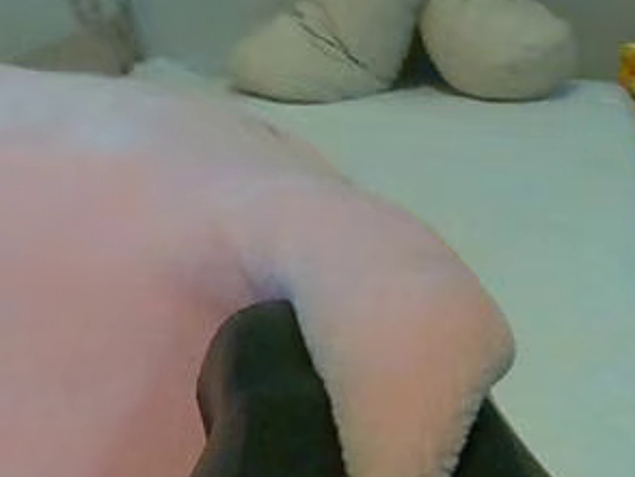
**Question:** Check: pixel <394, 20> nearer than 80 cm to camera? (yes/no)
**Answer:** No.

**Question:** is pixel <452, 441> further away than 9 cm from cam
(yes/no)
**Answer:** No.

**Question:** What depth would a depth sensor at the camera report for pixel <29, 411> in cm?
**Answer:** 11.2

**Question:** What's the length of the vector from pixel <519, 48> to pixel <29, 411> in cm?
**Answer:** 110.3

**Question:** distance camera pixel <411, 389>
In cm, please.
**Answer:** 6.9

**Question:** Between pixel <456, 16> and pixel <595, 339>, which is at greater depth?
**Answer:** pixel <456, 16>

